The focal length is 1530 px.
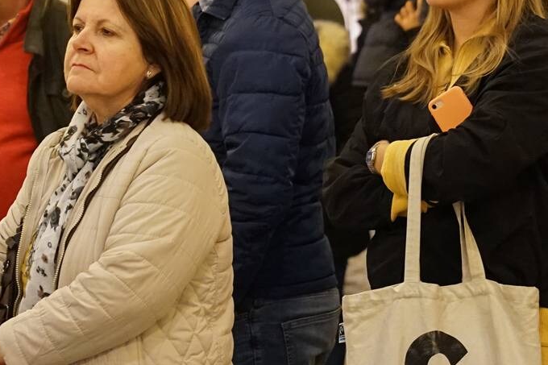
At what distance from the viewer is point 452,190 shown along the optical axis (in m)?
2.94

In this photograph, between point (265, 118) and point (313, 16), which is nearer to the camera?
point (265, 118)

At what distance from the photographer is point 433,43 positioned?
3.22 metres

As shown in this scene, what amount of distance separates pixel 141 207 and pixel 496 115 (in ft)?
2.44

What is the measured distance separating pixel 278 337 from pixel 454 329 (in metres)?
0.71

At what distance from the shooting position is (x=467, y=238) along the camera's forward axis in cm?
296

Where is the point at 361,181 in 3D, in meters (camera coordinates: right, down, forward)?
(0.18, 0.00, 3.10)

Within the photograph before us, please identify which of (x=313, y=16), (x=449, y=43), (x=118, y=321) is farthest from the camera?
(x=313, y=16)

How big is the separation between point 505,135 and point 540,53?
204 millimetres

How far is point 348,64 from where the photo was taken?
6375mm

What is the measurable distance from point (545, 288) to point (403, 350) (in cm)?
32

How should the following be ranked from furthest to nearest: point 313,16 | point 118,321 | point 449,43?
point 313,16
point 449,43
point 118,321

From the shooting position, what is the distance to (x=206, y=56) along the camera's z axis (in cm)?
351

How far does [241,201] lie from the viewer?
3.31 metres

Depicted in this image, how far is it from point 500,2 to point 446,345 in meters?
0.72

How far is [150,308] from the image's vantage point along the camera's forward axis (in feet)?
8.61

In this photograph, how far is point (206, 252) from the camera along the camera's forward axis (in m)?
2.72

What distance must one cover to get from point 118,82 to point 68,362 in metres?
0.52

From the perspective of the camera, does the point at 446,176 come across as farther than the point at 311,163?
No

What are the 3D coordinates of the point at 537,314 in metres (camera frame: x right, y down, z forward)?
(0.49, 0.24, 2.89)

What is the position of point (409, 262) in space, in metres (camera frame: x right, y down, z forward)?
(0.26, 0.15, 2.92)

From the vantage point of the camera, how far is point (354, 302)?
114 inches

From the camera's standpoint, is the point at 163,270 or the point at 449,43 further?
the point at 449,43
